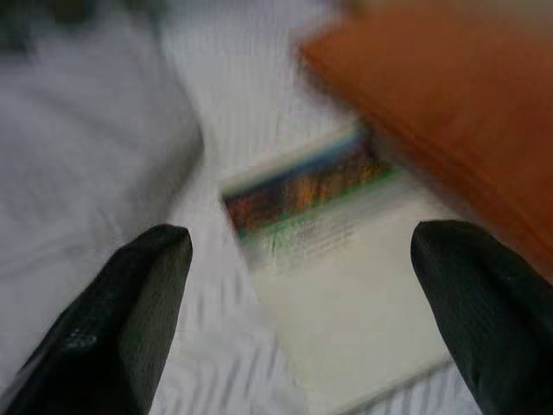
### Need depth of the spot at (447, 278) from the camera. In centimeters, please. Digits only.
8.3

### Judging from the image, how far is the spot at (251, 54) from the book @ (346, 285) (centimeters)? Digits only.
49.9

### Give me the range from the camera to the book @ (346, 285). In centimeters, please. Digits only.
31.4

### Which one is more in the foreground, the spot at (508, 178) or the spot at (313, 145)?
spot at (508, 178)

